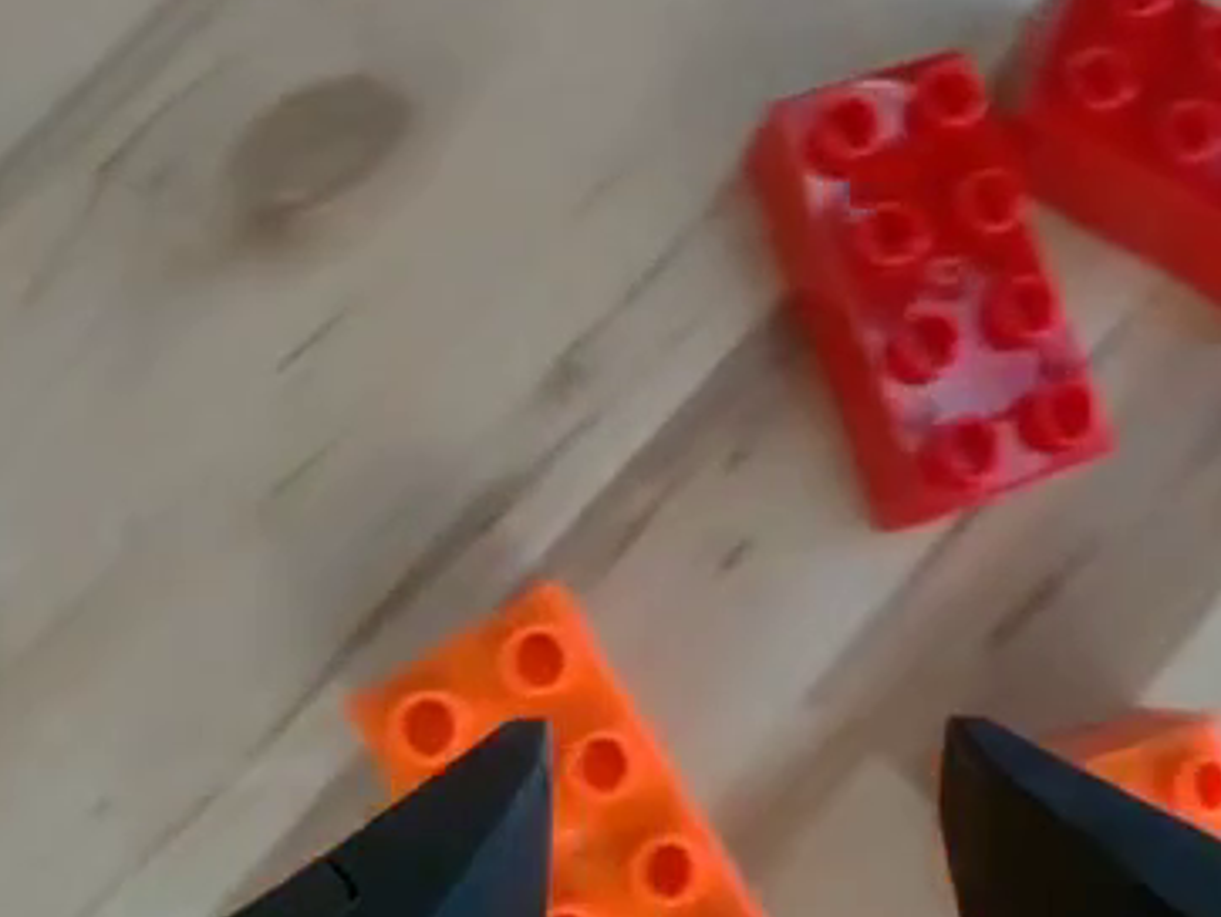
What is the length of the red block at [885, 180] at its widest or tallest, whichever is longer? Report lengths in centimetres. 6.1 cm
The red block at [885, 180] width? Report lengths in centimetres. 3.3 cm
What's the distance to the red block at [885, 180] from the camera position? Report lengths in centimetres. 15.4 cm
